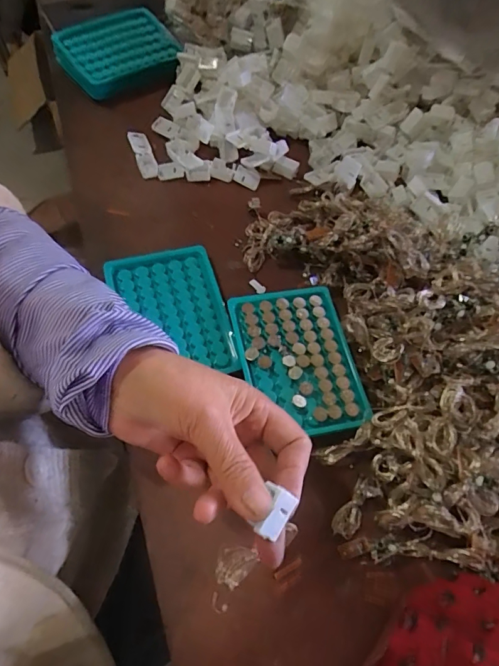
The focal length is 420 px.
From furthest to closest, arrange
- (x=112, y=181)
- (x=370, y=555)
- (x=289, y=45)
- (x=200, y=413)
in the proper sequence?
(x=289, y=45)
(x=112, y=181)
(x=370, y=555)
(x=200, y=413)

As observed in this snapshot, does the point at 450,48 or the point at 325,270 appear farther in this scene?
the point at 450,48

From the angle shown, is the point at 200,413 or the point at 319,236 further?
the point at 319,236

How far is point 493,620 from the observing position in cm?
27.9

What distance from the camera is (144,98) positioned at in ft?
1.731

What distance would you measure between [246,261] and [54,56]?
382 millimetres

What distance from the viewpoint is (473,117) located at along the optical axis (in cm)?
50.4

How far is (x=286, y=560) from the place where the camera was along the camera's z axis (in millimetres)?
294

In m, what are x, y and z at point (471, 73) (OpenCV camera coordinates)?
(0.243, -0.283, 0.486)

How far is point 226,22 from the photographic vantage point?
509mm

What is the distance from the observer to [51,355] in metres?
0.251

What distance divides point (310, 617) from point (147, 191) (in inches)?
16.33

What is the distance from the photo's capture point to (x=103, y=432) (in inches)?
10.45

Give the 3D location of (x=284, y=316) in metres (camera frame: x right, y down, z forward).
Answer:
(0.030, -0.014, 0.376)

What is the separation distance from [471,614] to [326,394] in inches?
6.93

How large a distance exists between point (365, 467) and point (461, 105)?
43.0 centimetres

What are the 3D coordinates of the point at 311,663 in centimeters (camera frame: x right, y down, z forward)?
(4.0, 21.7, 26.7)

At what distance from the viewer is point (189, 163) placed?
459mm

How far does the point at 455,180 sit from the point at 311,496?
374 mm

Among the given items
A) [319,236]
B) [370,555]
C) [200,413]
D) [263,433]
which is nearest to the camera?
[200,413]

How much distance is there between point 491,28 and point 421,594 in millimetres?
525

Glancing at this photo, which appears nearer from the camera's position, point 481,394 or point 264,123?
point 481,394

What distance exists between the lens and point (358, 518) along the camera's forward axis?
1.024ft
